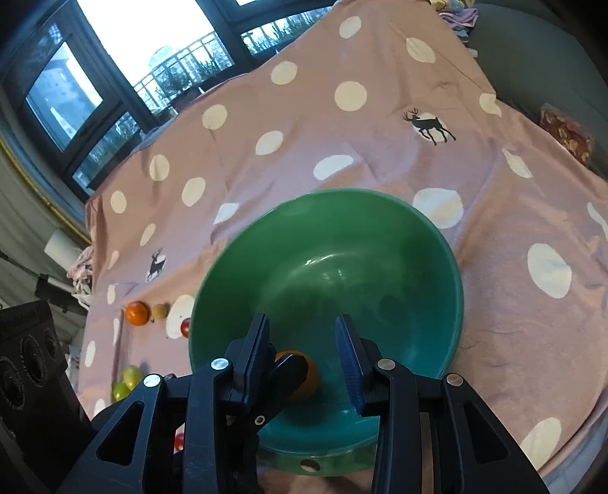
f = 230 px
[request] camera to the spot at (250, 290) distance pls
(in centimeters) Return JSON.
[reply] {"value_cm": 23.6}
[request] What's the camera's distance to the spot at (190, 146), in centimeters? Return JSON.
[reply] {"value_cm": 47.6}
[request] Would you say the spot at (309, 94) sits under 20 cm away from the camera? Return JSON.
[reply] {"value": false}
